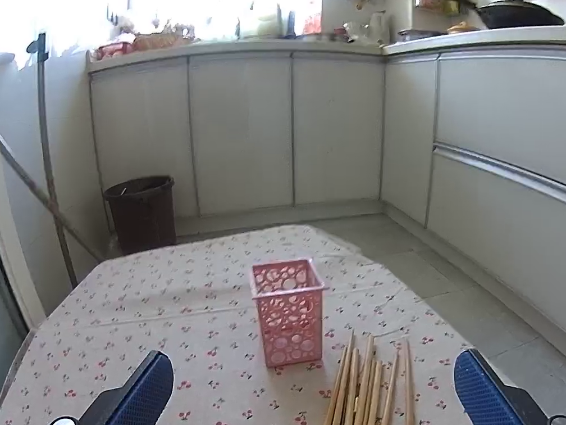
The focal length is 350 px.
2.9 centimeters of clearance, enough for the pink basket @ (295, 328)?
nope
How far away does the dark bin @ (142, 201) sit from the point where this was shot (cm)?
100.1
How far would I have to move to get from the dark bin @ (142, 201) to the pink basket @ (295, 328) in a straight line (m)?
0.862
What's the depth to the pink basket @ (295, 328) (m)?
0.372
